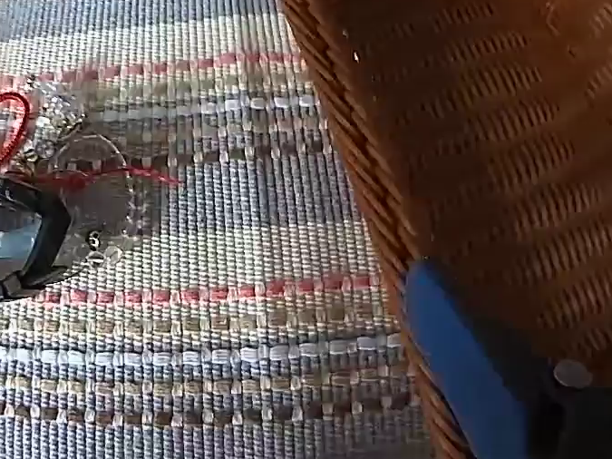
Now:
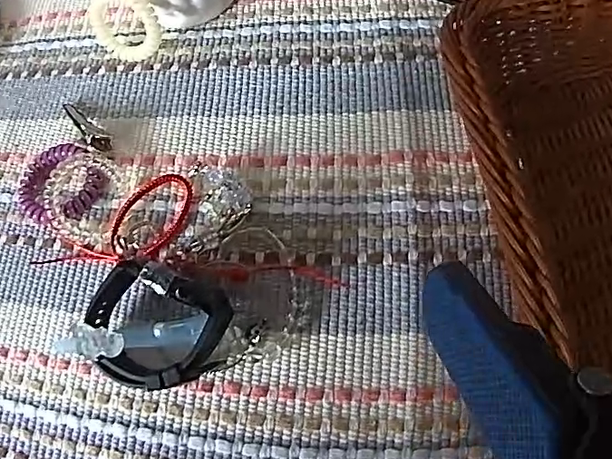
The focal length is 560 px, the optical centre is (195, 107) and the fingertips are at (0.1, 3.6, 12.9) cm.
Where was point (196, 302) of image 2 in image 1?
[30, 206]
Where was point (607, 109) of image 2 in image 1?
[446, 3]
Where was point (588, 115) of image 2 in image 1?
[426, 10]
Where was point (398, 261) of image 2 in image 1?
[235, 158]
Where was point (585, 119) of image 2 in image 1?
[423, 13]
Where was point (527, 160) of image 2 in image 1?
[362, 54]
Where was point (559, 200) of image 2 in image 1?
[399, 93]
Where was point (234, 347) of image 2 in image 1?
[75, 254]
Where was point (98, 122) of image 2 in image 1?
out of view
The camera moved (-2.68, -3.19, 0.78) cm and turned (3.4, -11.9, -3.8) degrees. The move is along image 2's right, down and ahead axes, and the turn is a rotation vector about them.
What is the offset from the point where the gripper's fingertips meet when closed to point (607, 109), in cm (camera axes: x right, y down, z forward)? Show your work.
Same point in image 1: (446, 3)
Lens distortion: too large to triangulate
Depth by eye ≈ 25.3 cm
Right of the camera ≈ 23.2 cm
Down from the camera ≈ 0.1 cm
Offset = (right, down, depth) - fingertips = (23.2, 0.1, 25.3) - (0.1, 3.6, 12.9) = (23.1, -3.5, 12.4) cm
Would closing now pinch that exact spot? no
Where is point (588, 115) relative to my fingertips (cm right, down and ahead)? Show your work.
Same point in image 1: (426, 10)
Lens distortion: too large to triangulate
Depth by eye ≈ 25.4 cm
Right of the camera ≈ 21.8 cm
Down from the camera ≈ 0.4 cm
Offset = (right, down, depth) - fingertips = (21.8, 0.4, 25.4) - (0.1, 3.6, 12.9) = (21.7, -3.2, 12.5) cm
Would closing now pinch that exact spot? no
